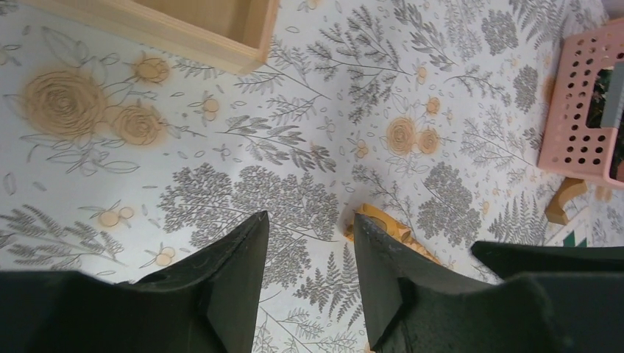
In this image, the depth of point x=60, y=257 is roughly 20 centimeters.
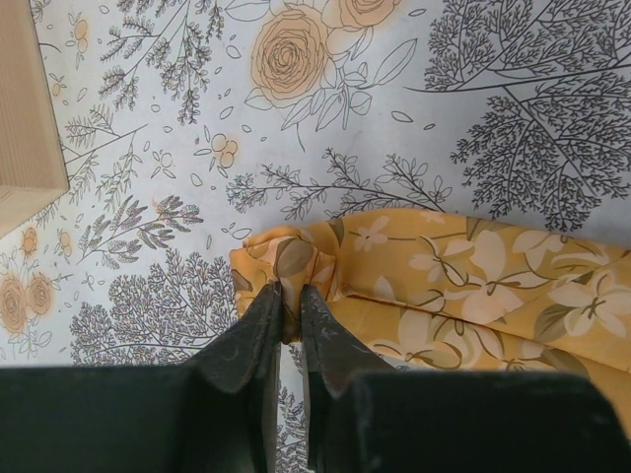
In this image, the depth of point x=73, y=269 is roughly 26 centimeters.
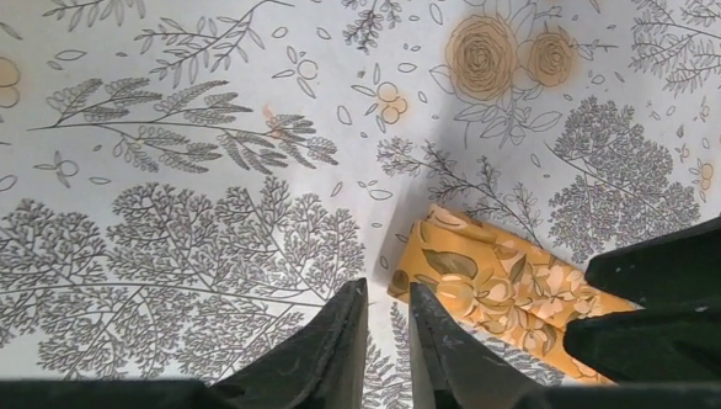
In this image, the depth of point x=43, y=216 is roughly 20 centimeters.
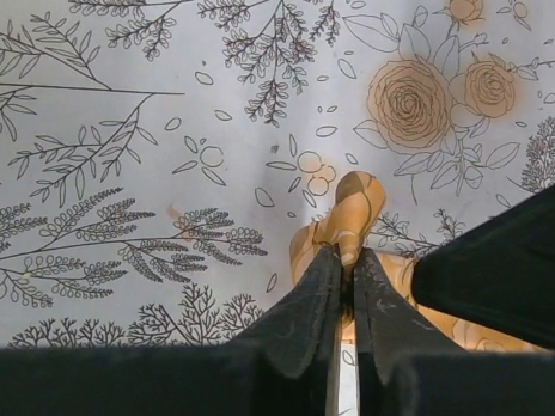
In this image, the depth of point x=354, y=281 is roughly 11 centimeters.
